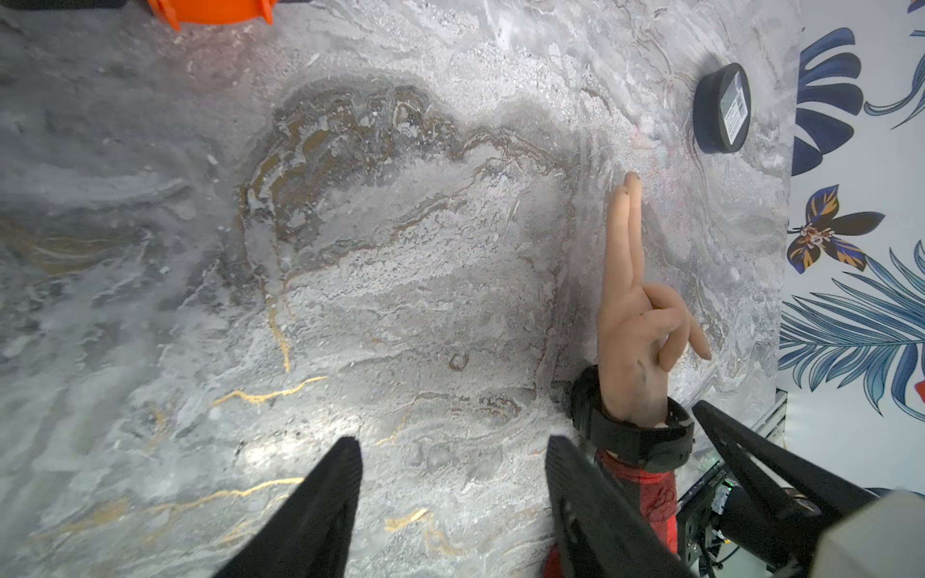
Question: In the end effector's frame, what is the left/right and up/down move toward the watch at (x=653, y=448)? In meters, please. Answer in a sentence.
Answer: It's 0.140m right and 0.117m down in the gripper's frame.

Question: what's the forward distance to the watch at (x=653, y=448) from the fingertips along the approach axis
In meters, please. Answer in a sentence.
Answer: That'd be 0.088m.

